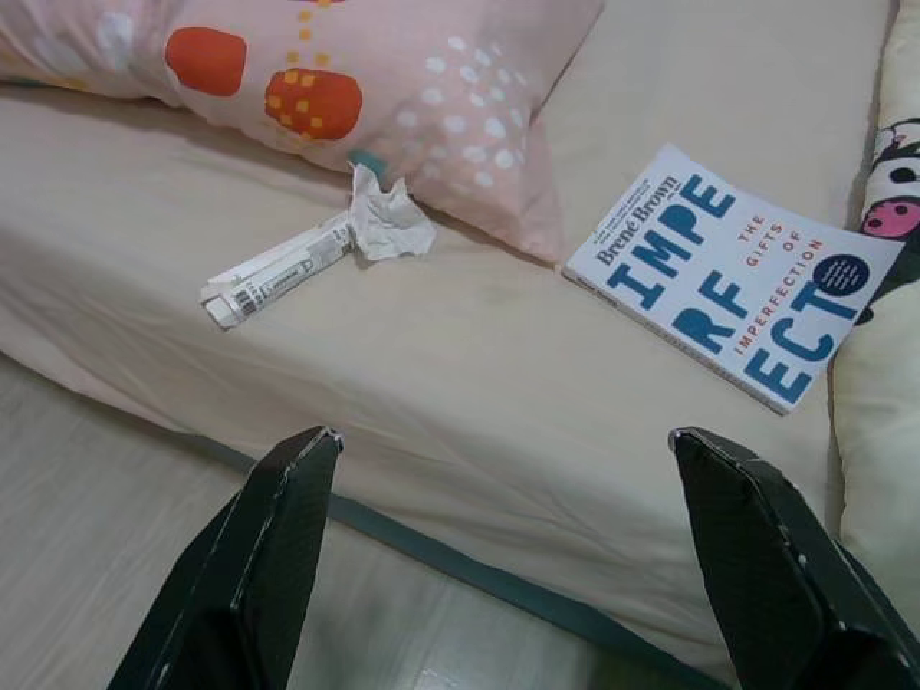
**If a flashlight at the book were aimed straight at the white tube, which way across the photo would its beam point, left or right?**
left

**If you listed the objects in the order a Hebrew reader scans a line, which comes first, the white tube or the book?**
the book

